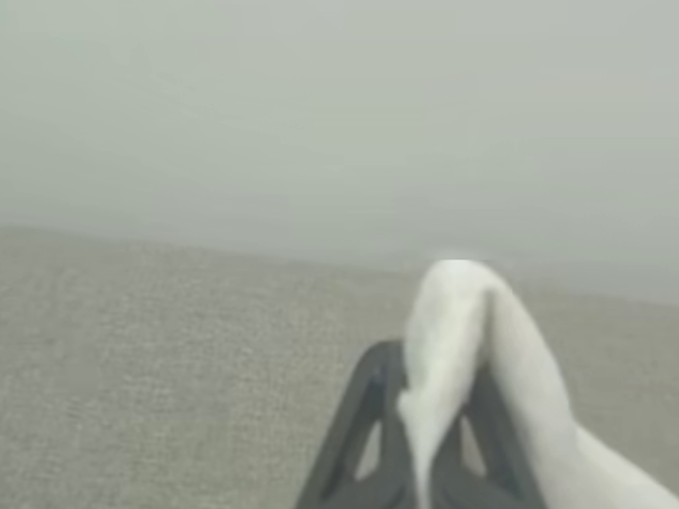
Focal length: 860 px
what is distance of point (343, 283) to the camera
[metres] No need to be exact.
0.41 metres
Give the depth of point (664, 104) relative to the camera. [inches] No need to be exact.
21 inches
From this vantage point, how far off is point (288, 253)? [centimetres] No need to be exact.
59 centimetres
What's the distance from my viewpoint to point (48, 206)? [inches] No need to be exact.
23 inches
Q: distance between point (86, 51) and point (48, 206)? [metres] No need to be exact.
0.11 metres
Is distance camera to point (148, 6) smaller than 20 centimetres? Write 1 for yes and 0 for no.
0
